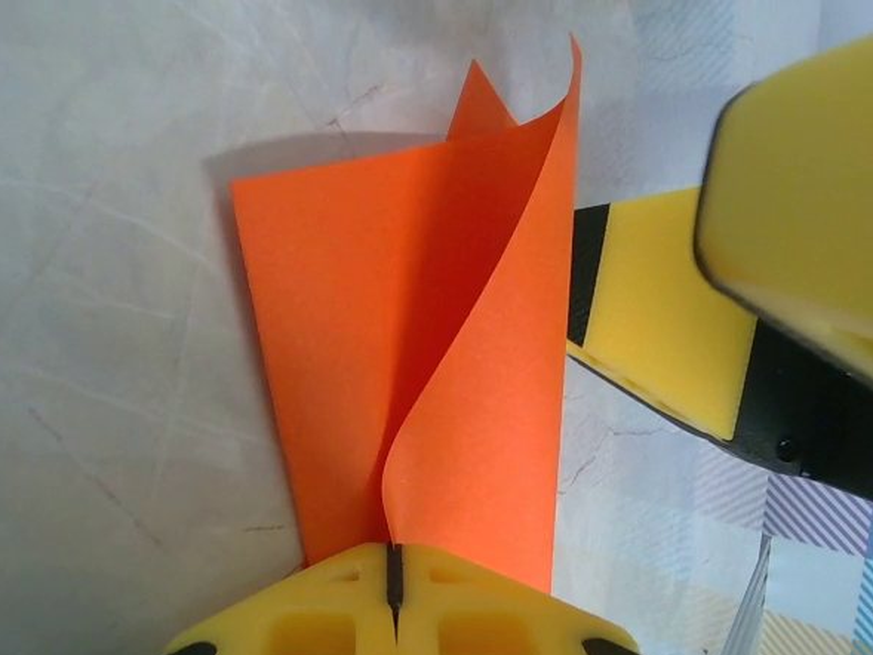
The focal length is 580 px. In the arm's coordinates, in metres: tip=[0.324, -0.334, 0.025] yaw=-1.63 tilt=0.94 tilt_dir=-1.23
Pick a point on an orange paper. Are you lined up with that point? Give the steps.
Orange paper: at (415, 341)
Spot straight below the gripper: (368, 566)
Gap right in the image ≈ 0.004 m
Gap up in the image ≈ 0.038 m
Image right, in the arm's axes = (cos(yaw), sin(yaw)) = (cos(-1.63), sin(-1.63)) = (-0.059, -0.998)
Image up, in the arm's axes = (-sin(yaw), cos(yaw)) = (0.998, -0.059)
Move = gap right × image right + gap up × image up = 0.004 × (-0.059, -0.998) + 0.038 × (0.998, -0.059) = (0.038, -0.006) m
Goal = tip + move = (0.324, -0.334) + (0.038, -0.006) = (0.362, -0.340) m
Length of the move = √(0.038² + (-0.006)²) = 0.038 m
Lined up (within 0.02 m)? 0.038 ≥ 0.02, so no
